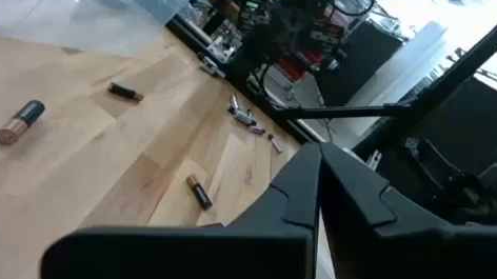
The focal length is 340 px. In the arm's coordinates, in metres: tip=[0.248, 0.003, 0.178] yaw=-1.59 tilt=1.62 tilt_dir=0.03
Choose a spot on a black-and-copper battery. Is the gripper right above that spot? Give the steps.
Black-and-copper battery: pixel (18, 124)
Spot straight below the gripper: below the image
Gap right in the image ≈ -0.137 m
Gap up in the image ≈ 0.150 m
Image right, in the arm's axes = (cos(yaw), sin(yaw)) = (cos(-1.59), sin(-1.59)) = (-0.019, -1.000)
Image up, in the arm's axes = (-sin(yaw), cos(yaw)) = (1.000, -0.019)
Move = gap right · image right + gap up · image up = -0.137 · (-0.019, -1.000) + 0.150 · (1.000, -0.019) = (0.153, 0.134) m
New position = tip + move = (0.248, 0.003) + (0.153, 0.134) = (0.401, 0.137) m
Length of the move = √(0.153² + 0.134²) = 0.203 m
Lined up (within 0.02 m)? 0.203 ≥ 0.02, so no
